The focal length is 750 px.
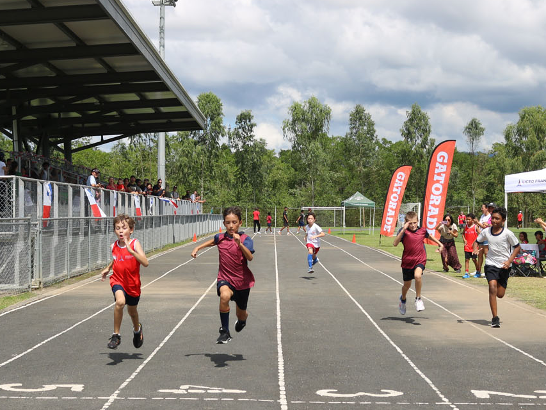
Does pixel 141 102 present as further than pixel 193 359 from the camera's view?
Yes

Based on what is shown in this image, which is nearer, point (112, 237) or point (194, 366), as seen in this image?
point (194, 366)

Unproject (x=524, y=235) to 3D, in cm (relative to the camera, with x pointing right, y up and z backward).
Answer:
(810, -99, -2449)

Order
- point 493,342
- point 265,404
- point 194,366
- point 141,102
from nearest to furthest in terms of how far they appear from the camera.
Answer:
point 265,404 → point 194,366 → point 493,342 → point 141,102

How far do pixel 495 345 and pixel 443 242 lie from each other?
12916 mm

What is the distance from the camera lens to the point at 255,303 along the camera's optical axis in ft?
49.7

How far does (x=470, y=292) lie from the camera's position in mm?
17820

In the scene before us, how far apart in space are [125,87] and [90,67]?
2997mm

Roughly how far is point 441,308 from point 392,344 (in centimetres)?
455

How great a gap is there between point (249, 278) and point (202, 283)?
385 inches

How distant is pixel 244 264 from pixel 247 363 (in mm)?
1231

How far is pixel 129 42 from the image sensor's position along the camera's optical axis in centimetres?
2627

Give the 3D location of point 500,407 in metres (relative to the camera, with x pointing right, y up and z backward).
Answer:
(2.14, -1.90, -7.09)

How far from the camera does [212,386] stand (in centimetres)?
779

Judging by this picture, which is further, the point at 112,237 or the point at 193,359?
the point at 112,237

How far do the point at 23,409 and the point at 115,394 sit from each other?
0.93 metres

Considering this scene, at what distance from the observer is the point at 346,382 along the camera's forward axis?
26.5 feet

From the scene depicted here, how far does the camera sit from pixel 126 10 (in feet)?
77.9

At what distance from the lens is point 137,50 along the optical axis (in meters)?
26.6

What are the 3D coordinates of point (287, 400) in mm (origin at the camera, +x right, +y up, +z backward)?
(136, -1883, -7248)

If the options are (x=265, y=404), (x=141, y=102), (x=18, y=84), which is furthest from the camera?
(x=141, y=102)

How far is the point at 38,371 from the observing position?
846cm

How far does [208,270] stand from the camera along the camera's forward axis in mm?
23216
